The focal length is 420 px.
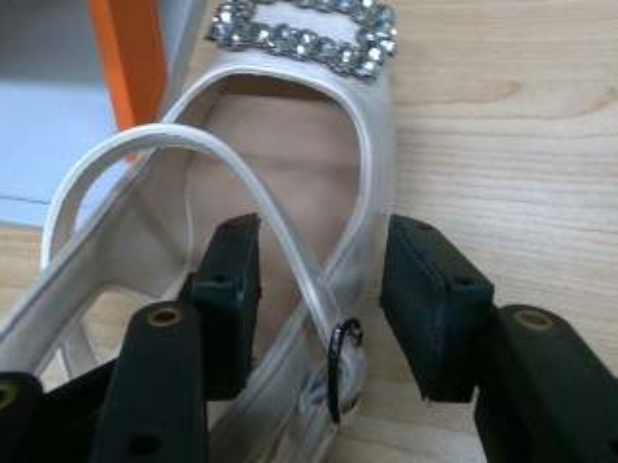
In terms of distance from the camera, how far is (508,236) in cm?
14.8

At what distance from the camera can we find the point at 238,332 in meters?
0.075

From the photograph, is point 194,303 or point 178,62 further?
point 178,62

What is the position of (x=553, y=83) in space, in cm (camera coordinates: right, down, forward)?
(9.1, -5.6, 16.3)

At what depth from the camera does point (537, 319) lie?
0.237 feet

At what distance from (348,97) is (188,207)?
73 millimetres

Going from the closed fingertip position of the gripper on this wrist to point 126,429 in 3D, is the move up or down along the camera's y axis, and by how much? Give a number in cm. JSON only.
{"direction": "down", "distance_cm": 1.6}

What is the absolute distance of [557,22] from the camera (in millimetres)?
171

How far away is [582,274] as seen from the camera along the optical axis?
0.142 meters

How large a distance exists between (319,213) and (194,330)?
0.307 feet

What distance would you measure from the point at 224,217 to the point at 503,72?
12.0 cm

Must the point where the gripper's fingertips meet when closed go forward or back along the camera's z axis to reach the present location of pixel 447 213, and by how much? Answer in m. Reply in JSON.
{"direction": "forward", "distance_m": 0.040}

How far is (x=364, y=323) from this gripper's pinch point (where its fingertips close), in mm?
39

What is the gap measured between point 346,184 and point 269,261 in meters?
0.041

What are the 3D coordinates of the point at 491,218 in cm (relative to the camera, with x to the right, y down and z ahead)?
(6.3, -0.4, 15.0)

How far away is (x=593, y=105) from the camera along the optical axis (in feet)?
0.522

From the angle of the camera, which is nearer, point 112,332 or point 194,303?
point 194,303

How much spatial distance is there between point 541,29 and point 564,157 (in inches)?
2.18

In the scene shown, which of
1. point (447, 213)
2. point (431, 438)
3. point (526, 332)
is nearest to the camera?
point (526, 332)

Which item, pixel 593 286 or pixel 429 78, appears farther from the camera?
pixel 429 78

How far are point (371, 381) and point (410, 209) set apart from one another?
6.1 centimetres

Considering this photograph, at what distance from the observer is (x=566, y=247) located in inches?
5.72

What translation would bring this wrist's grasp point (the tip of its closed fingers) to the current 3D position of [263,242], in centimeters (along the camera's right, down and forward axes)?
(-1.8, -0.3, 3.5)

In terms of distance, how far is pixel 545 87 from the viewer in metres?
0.163

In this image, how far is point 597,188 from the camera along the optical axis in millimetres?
150

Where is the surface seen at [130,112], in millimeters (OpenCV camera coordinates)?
(-63, -42, 142)

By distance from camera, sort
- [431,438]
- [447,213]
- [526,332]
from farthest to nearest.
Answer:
[447,213], [431,438], [526,332]
